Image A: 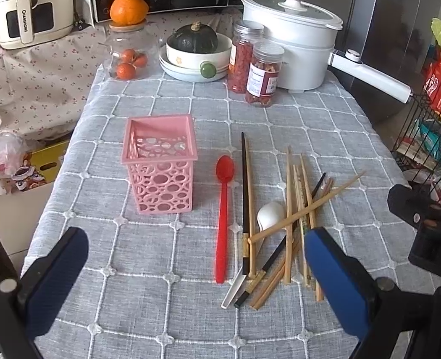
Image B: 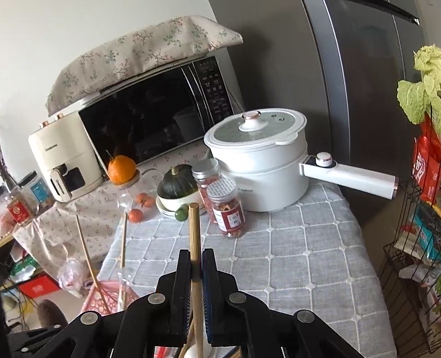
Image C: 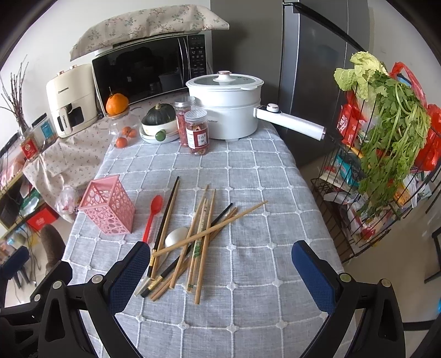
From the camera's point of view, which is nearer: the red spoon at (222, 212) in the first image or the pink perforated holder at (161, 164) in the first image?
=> the pink perforated holder
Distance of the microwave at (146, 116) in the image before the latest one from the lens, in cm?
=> roughly 60.1 cm
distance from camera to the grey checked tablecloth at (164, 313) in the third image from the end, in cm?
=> roughly 23.4 cm
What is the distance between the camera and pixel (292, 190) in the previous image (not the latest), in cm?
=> roughly 45.6 cm
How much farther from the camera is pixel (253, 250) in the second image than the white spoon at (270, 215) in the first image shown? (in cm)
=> 9.4 cm
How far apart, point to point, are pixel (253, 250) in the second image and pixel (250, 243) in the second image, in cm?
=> roughly 1.8 cm
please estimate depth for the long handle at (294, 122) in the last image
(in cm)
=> roughly 39.4 cm
